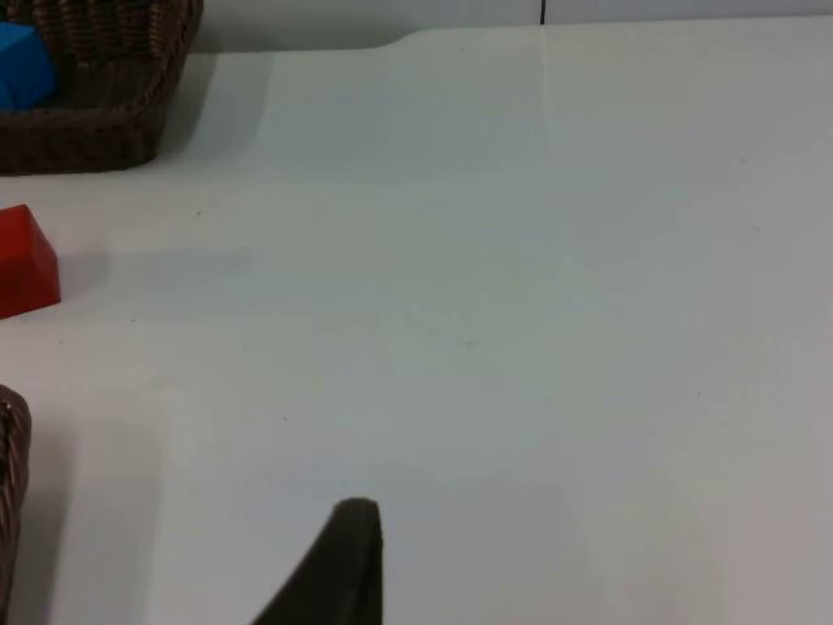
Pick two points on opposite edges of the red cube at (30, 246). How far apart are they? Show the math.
True size ≈ 6.6 cm
Opposite edges: (30, 210), (30, 310)
Size in the image = 310 - 210 = 100 px
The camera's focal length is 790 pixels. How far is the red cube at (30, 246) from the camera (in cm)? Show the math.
Depth = focal length * true size / size in the image = 790 * 6.6 / 100 = 52.1 cm
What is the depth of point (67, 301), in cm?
53.6
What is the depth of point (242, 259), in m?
0.553
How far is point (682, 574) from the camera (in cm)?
39.5
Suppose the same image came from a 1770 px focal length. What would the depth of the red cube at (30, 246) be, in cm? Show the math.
Depth = focal length * true size / size in the image = 1770 * 6.6 / 100 = 116.8 cm
